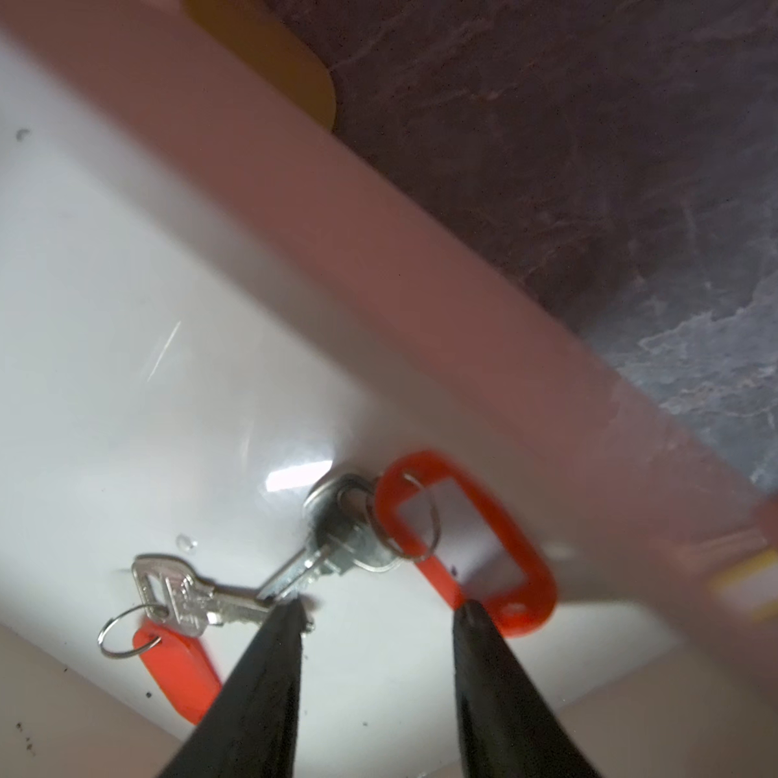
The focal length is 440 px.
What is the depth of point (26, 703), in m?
0.144
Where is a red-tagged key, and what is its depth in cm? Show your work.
Position in the image: (484, 563)
Endpoints: (394, 461), (537, 628)
Apparent size = sqrt((537 - 394)**2 + (628 - 461)**2) = 220 px
Real size ~ 4.7 cm
Distance = focal length * real size / apparent size = 440 * 4.7 / 220 = 9.4 cm
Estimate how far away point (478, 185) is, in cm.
13.5
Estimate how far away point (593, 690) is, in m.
0.102
